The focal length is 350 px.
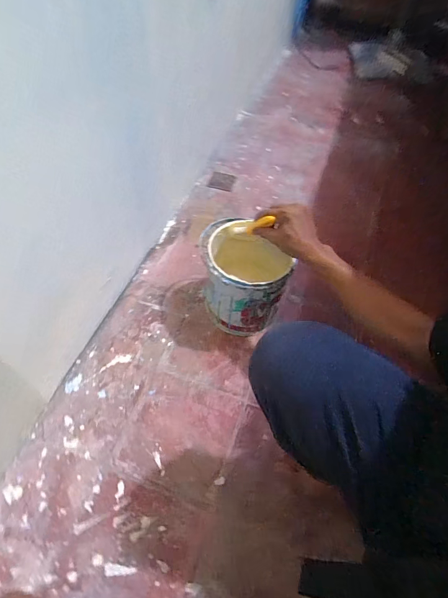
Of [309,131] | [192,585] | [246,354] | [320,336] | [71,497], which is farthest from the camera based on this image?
[309,131]

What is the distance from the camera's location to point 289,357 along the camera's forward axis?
0.407 metres

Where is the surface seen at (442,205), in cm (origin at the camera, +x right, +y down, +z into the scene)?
(57.7, -24.6, 93.4)

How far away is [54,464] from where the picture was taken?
2.056ft

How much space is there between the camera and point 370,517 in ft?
1.322

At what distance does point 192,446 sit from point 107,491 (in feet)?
0.523

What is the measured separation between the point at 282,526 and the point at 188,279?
0.545m

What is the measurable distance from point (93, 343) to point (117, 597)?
17.22 inches

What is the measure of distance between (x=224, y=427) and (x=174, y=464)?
0.368 ft

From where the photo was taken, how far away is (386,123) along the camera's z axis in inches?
49.78

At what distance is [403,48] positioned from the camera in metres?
1.461

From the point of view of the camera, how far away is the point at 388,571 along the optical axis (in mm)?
365

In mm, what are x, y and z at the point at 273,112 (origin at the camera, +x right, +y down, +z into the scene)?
(190, -711, 1335)

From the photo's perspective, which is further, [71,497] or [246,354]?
[246,354]

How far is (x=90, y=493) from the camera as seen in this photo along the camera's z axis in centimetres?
60.4

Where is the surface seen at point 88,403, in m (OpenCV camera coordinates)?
(-0.265, 0.203, 0.690)

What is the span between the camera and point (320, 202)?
1.058 m

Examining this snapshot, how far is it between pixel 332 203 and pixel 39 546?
1.030 metres

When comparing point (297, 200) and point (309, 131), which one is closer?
point (297, 200)

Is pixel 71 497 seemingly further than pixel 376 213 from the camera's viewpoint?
No

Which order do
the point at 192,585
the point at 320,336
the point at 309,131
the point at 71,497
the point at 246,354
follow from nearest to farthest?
the point at 320,336, the point at 192,585, the point at 71,497, the point at 246,354, the point at 309,131

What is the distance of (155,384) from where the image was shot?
28.26 inches

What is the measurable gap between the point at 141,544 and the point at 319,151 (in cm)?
121.0
